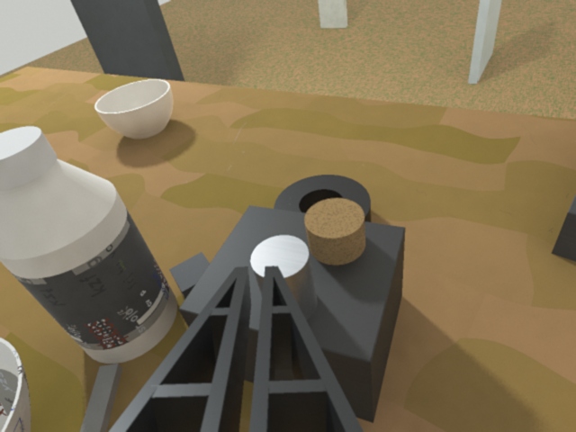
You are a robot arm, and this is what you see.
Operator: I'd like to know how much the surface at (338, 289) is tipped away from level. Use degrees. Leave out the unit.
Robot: 0
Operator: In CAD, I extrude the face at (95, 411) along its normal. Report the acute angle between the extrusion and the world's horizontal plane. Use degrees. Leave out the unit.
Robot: 90
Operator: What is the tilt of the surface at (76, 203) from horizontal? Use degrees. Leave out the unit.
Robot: 56
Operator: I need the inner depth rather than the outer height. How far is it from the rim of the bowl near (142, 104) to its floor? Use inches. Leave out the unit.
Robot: 1.3
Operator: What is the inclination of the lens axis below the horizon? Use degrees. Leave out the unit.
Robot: 40
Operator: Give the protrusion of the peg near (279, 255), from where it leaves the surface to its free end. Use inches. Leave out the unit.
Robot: 1.2
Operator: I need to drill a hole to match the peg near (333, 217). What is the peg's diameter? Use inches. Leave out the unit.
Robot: 1.1
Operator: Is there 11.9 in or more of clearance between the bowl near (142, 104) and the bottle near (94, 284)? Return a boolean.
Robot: False
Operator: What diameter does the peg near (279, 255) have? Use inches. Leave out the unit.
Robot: 0.9
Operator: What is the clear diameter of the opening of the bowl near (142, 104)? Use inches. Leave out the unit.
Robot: 3.1
